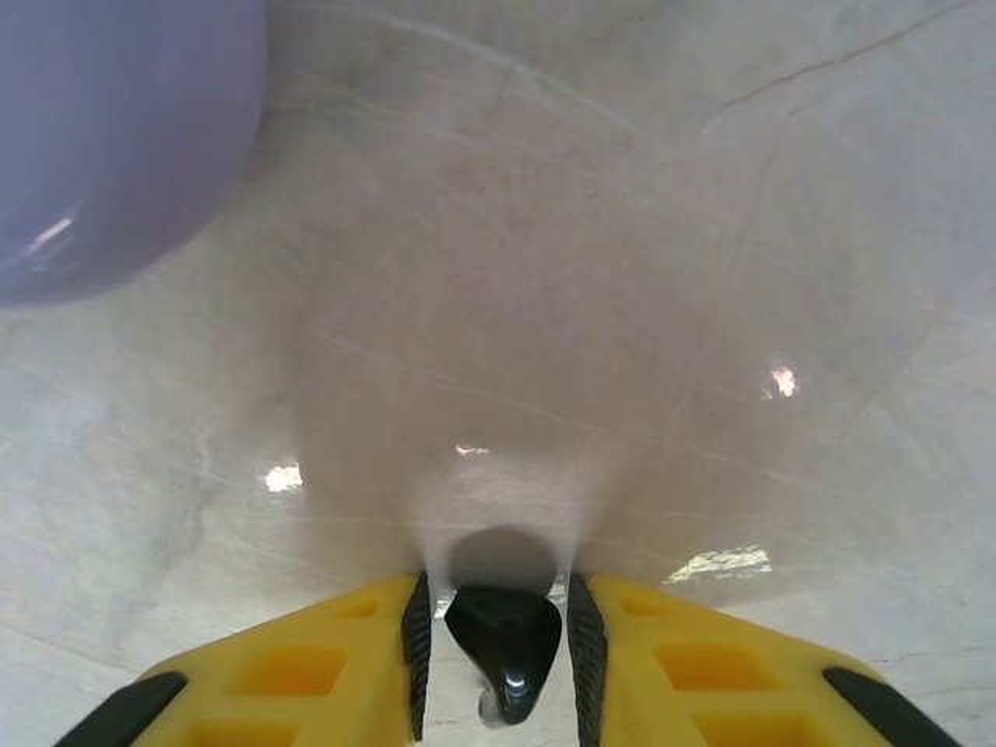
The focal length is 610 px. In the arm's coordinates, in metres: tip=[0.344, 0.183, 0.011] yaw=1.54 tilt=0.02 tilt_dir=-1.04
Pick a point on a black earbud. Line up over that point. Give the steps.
Black earbud: at (503, 638)
Going straight down, the gripper lands at: (500, 606)
Error right in the image ≈ 0.001 m
Error up in the image ≈ 0.002 m
Image right, in the arm's axes = (cos(yaw), sin(yaw)) = (cos(1.54), sin(1.54)) = (0.031, 1.000)
Image up, in the arm's axes = (-sin(yaw), cos(yaw)) = (-1.000, 0.031)
Move = error right × image right + error up × image up = 0.001 × (0.031, 1.000) + 0.002 × (-1.000, 0.031) = (-0.002, 0.001) m
New position = tip + move = (0.344, 0.183) + (-0.002, 0.001) = (0.342, 0.184) m
Length of the move = √((-0.002)² + 0.001²) = 0.002 m
Lined up already (within 0.02 m)? 0.002 < 0.02, so yes
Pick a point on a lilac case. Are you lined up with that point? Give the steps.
Lilac case: at (94, 140)
Going straight down, the gripper lands at: (500, 606)
Error right in the image ≈ -0.028 m
Error up in the image ≈ 0.069 m
Image right, in the arm's axes = (cos(yaw), sin(yaw)) = (cos(1.54), sin(1.54)) = (0.031, 1.000)
Image up, in the arm's axes = (-sin(yaw), cos(yaw)) = (-1.000, 0.031)
Move = error right × image right + error up × image up = -0.028 × (0.031, 1.000) + 0.069 × (-1.000, 0.031) = (-0.070, -0.026) m
New position = tip + move = (0.344, 0.183) + (-0.070, -0.026) = (0.274, 0.157) m
Length of the move = √((-0.070)² + (-0.026)²) = 0.075 m
Lined up (within 0.02 m)? 0.075 ≥ 0.02, so no
